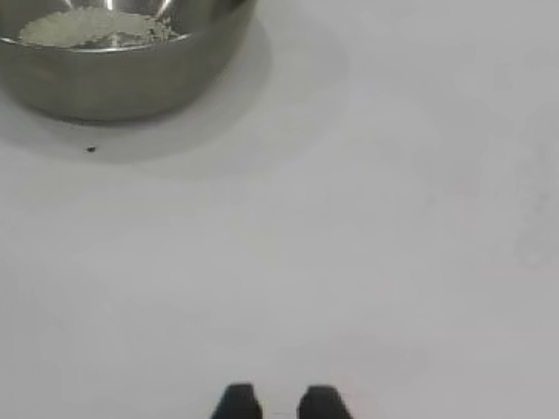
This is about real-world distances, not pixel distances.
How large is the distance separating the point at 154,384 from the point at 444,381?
14.0 cm

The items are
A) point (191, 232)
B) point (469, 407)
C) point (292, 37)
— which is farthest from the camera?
point (292, 37)

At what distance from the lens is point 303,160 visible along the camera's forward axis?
1.579ft

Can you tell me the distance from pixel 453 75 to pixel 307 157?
0.134 m

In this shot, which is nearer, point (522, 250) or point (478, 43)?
point (522, 250)

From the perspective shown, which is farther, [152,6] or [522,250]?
[152,6]

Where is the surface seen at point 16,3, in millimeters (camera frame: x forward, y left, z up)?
(539, 177, 138)

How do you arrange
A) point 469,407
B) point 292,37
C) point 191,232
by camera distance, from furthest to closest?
1. point 292,37
2. point 191,232
3. point 469,407

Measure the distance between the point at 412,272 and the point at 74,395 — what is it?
185mm

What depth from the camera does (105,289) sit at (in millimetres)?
407

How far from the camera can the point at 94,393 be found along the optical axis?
366 mm

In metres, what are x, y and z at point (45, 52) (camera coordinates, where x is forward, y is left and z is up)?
(0.414, 0.121, 0.081)

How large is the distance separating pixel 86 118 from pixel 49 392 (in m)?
0.192

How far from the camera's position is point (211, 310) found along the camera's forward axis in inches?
15.80

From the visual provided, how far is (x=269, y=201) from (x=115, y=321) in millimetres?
115

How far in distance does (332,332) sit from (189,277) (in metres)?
0.081

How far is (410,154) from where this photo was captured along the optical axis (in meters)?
0.489

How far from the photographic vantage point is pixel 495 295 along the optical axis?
16.45 inches

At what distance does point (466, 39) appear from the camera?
57.7 centimetres

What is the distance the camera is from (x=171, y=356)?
1.253ft

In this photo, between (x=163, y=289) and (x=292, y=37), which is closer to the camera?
(x=163, y=289)

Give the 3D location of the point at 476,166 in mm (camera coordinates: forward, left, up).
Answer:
(485, -121, 26)

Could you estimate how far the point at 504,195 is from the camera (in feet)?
1.539
